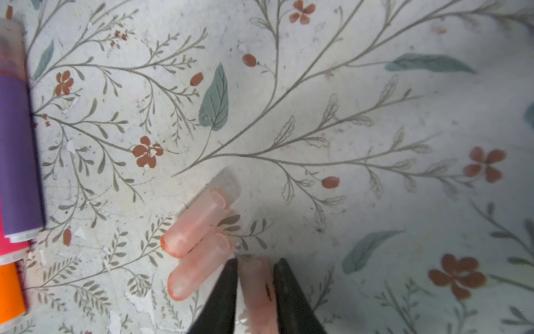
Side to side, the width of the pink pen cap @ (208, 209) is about 1.6 centimeters.
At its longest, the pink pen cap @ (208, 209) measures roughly 4.1 centimeters.
